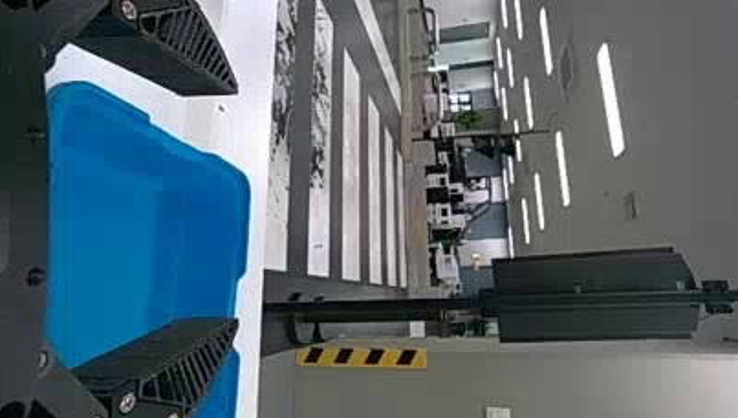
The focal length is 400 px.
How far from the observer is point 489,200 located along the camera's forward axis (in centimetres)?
650.3

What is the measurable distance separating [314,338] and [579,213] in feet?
12.484

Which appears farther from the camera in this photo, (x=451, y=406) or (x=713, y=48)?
(x=713, y=48)

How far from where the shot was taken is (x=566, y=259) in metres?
1.577

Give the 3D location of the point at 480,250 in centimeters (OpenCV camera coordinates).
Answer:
(185.2, 68.2, 653.7)

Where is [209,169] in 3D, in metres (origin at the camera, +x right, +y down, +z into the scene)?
(-0.169, -0.042, 0.425)

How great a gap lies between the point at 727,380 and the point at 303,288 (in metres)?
2.298

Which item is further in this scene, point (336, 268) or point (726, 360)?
point (336, 268)

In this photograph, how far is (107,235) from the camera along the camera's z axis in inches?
14.62

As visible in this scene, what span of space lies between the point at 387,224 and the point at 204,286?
4668 millimetres

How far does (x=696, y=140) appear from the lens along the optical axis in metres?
2.702

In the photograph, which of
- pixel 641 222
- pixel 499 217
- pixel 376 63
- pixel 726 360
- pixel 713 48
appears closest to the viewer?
pixel 726 360

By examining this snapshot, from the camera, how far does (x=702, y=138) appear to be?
2.646 m

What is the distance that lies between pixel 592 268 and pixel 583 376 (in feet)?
2.715

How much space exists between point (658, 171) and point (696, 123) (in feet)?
1.895

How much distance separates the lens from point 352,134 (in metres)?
3.862

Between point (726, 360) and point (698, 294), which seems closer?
point (698, 294)

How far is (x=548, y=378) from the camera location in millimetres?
2058

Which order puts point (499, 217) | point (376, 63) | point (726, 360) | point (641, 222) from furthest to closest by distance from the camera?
point (499, 217) > point (376, 63) > point (641, 222) > point (726, 360)

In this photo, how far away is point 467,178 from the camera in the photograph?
259.96 inches

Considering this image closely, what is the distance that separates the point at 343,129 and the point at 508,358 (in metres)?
2.360

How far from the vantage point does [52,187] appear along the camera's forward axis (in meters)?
0.324

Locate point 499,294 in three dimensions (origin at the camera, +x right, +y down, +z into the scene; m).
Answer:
(0.514, 0.337, 1.558)
